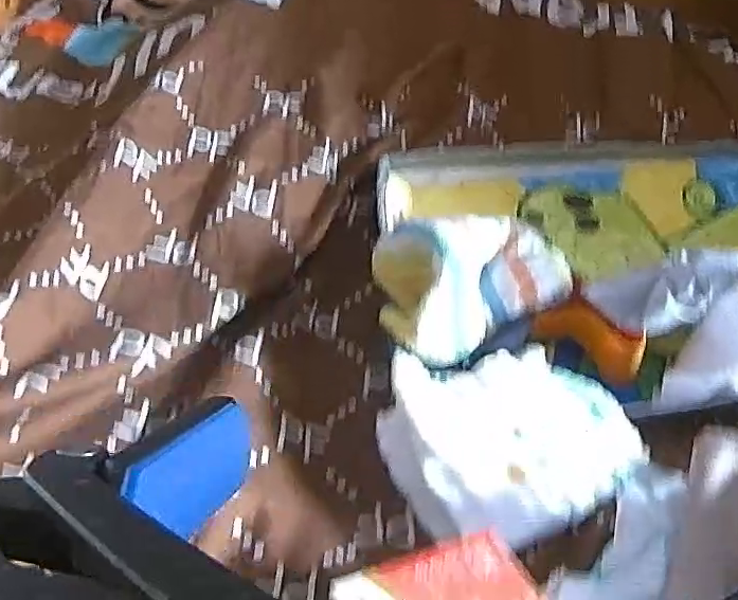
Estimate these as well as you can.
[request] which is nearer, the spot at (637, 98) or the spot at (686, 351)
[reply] spot at (686, 351)
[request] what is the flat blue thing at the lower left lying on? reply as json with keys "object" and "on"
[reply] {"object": "flat blue thing", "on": "brown patterned fabric"}
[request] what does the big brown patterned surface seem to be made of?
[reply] fabric
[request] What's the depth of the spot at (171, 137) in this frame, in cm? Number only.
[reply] 58.8
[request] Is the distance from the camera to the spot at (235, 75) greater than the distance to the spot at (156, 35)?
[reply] nope
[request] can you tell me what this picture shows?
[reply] a blurry view of a brown patterned cloth with a colorful box or tray, some crumpled white items, a flat blue thing and a red thing on it, with part of a black gripper at the lower left.
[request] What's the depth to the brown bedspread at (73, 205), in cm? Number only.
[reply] 48.0
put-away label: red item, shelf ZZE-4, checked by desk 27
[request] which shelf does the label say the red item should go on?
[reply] shelf ZZE-4
